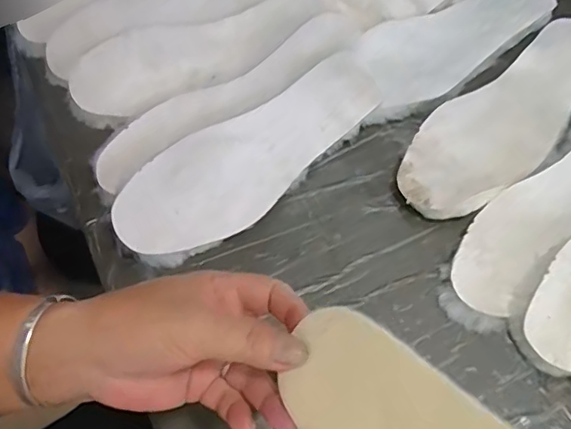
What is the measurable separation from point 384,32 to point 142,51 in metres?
0.23

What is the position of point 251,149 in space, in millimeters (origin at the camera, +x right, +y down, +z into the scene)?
(-29, -56, 465)

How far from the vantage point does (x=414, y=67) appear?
51.9 centimetres

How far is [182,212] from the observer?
1.427ft

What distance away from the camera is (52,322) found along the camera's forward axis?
0.28 meters

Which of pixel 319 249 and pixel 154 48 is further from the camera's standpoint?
pixel 154 48

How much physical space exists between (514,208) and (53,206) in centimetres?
57.0

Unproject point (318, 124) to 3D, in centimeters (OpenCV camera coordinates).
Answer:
(2.9, -7.9, 48.2)

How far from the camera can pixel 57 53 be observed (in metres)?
0.51

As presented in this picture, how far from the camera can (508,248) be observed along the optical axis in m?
0.44

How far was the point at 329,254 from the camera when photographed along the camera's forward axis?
0.45 metres

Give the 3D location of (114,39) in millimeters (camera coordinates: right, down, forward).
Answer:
(-165, -168, 512)

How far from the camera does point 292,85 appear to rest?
19.20 inches

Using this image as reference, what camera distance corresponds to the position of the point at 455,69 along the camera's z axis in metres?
0.53

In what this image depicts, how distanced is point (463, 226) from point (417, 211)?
0.04m

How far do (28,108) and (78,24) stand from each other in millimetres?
159

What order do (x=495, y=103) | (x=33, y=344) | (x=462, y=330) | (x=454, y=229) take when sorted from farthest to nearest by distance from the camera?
(x=495, y=103)
(x=454, y=229)
(x=462, y=330)
(x=33, y=344)

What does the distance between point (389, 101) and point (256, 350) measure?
30.8cm

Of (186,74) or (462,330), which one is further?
(186,74)

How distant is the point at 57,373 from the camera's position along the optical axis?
0.876 feet

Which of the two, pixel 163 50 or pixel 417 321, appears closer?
pixel 417 321

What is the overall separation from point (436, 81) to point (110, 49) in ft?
1.02

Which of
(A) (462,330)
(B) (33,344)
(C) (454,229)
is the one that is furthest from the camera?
(C) (454,229)
